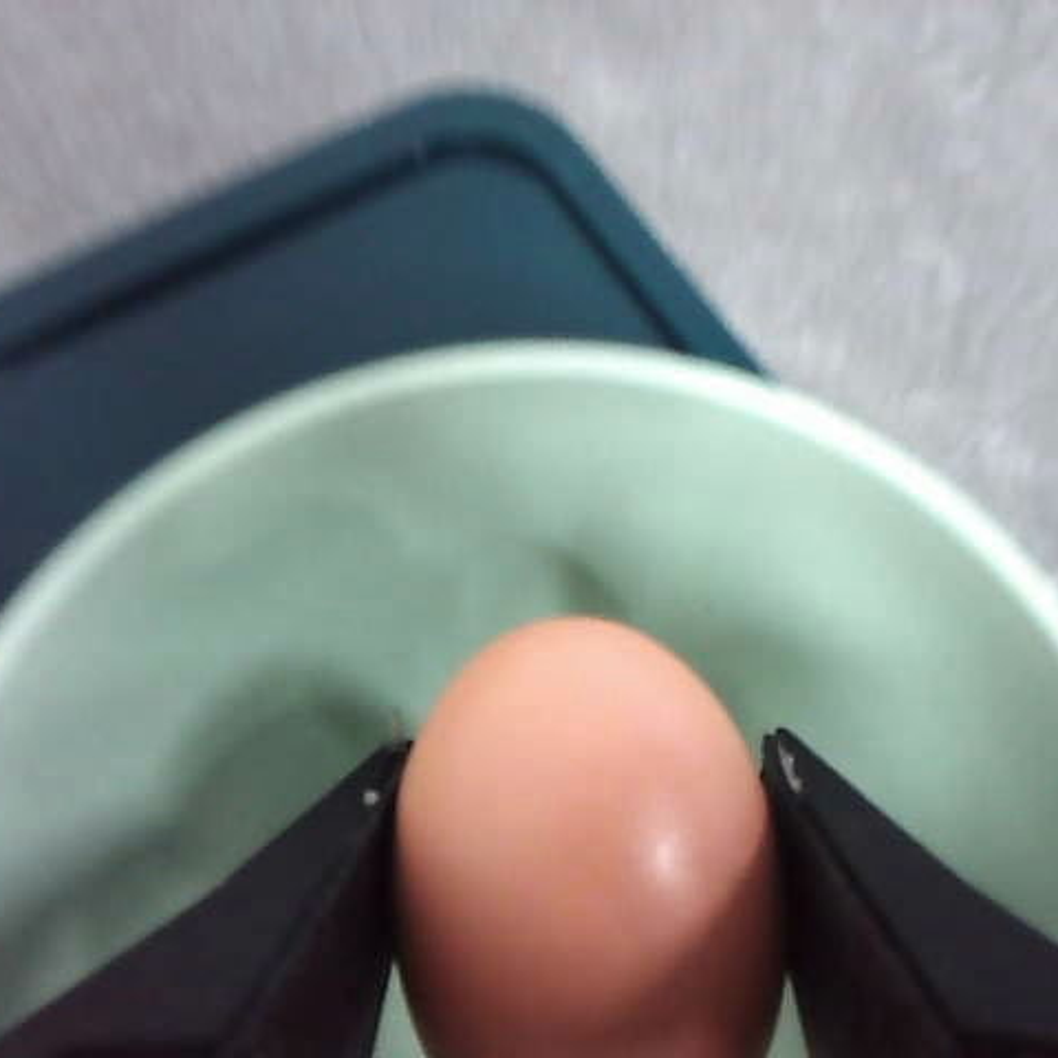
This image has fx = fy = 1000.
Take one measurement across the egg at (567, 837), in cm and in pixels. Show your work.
Physical span ≈ 4.1 cm
Endpoints: (395, 837), (772, 837)
Apparent span = 772 − 395 = 377 px
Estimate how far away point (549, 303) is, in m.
0.194
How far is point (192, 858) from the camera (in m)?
0.135
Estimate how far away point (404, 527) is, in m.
0.139
